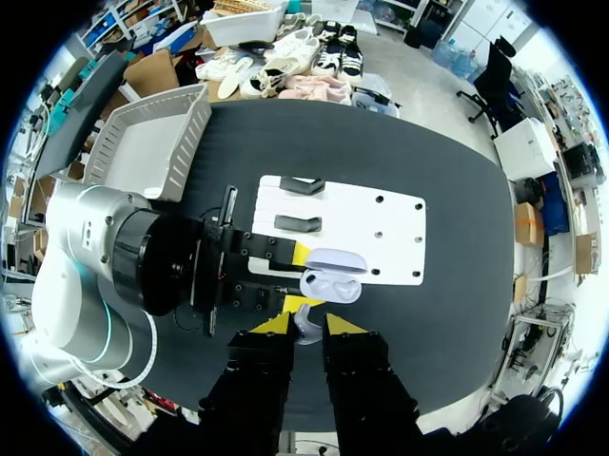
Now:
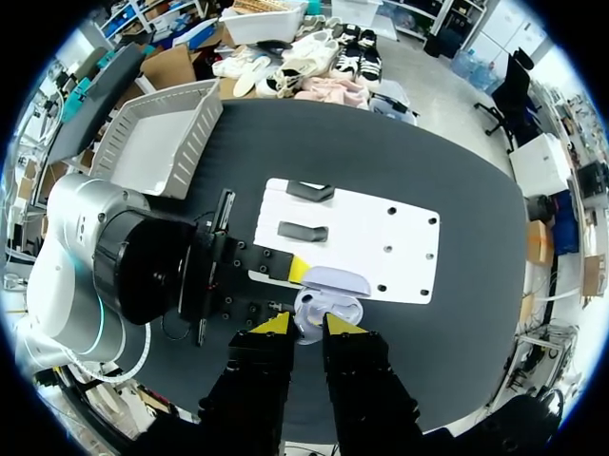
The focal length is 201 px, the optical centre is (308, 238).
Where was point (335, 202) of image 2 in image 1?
[326, 194]
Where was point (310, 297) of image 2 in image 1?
[313, 277]
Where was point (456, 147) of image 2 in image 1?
[438, 136]
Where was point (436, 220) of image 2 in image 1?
[422, 206]
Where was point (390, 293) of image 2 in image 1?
[383, 276]
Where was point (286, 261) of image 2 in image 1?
[290, 247]
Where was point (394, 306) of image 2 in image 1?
[388, 288]
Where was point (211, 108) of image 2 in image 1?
[201, 112]
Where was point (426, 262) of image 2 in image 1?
[415, 245]
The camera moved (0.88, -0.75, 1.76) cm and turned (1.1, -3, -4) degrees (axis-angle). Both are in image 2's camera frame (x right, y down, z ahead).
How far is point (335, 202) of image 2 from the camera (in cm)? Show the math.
In image 1: (326, 194)
Lens distortion: small
Corrected for the turn = (326, 194) rotated by (-1.1, 3, 4) degrees = (339, 199)
Parallax in x = 339 - 335 = 4 px, too small to triangulate
Estimated depth ~ 30.1 cm
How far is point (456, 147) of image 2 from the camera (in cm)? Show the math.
In image 1: (438, 136)
Lens distortion: too large to triangulate
Estimated depth ~ 32.9 cm
